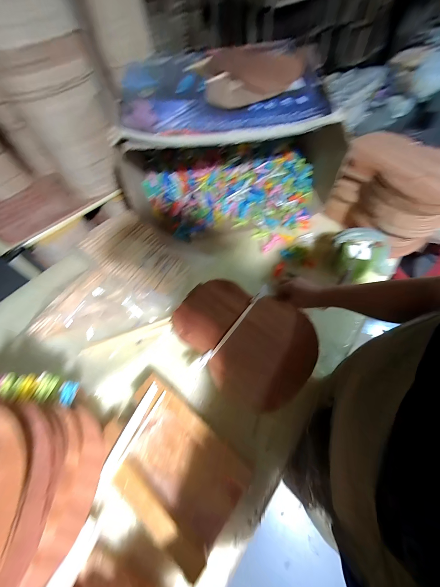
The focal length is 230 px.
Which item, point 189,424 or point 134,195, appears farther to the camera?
point 134,195

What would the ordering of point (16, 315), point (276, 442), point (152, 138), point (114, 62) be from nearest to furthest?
point (276, 442) → point (152, 138) → point (16, 315) → point (114, 62)

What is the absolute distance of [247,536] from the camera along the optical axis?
38.7 cm

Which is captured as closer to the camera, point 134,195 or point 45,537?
point 45,537

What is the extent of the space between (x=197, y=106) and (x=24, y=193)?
0.91 meters

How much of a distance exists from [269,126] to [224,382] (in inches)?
23.68

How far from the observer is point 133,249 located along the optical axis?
633 millimetres

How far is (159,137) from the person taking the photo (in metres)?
0.51

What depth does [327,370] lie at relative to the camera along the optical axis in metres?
0.53

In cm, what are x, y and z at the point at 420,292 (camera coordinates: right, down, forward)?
(34.9, -0.2, 39.1)

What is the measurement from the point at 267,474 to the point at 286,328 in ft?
0.93

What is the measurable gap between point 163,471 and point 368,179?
2.794 ft

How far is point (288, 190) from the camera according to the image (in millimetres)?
787

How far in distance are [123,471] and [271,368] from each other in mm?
329

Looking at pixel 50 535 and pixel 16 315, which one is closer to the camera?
pixel 50 535

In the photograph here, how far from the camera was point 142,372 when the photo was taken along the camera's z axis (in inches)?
20.80

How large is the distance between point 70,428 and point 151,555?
257 millimetres

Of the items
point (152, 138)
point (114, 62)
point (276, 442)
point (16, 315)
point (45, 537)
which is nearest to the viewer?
point (45, 537)

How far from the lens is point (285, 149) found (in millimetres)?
754

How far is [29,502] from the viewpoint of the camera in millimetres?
286

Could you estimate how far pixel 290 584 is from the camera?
0.84 m

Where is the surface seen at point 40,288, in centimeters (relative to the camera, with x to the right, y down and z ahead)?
(-56.6, -1.6, 71.1)

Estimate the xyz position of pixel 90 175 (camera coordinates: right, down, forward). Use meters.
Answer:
(-0.463, -0.420, 0.805)
